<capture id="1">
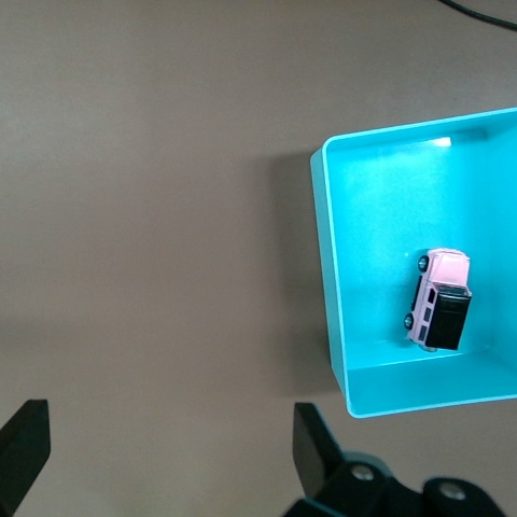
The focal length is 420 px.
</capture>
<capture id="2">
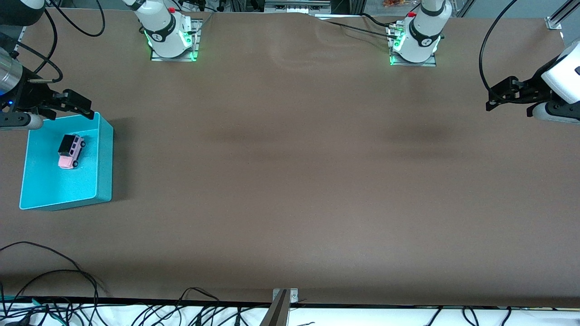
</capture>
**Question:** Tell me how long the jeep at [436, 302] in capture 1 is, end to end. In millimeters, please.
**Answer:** About 130 mm

